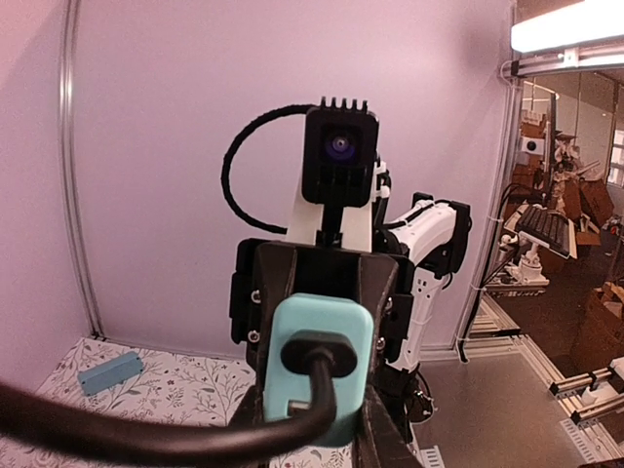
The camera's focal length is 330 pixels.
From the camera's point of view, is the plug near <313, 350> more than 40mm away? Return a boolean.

true

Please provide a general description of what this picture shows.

The picture shows a robotic arm with a camera mounted on it holding a pale teal object with a black plug and cable, inside a light-walled workspace with a floral-patterned surface.

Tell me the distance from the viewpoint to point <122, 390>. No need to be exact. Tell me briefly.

Around 599mm.

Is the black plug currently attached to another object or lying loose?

The black plug is attached to the pale teal object.

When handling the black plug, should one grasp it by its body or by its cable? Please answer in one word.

Body.

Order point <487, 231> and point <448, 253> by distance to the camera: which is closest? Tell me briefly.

I'd say point <448, 253>.

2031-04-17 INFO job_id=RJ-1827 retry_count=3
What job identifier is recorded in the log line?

The recorded job identifier is RJ-1827.

